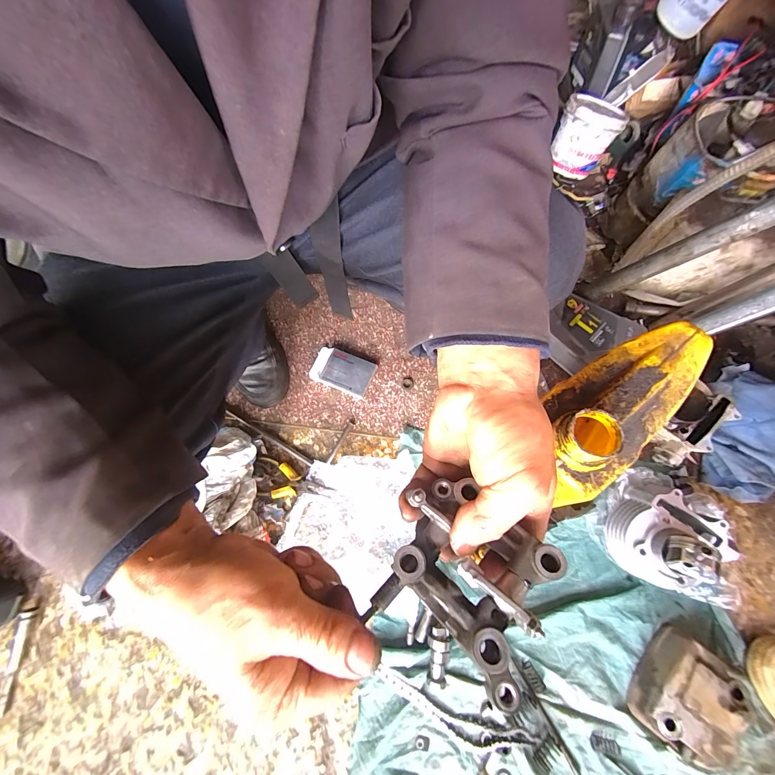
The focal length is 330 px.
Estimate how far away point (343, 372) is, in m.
0.601
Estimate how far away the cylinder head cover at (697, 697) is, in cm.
43.8
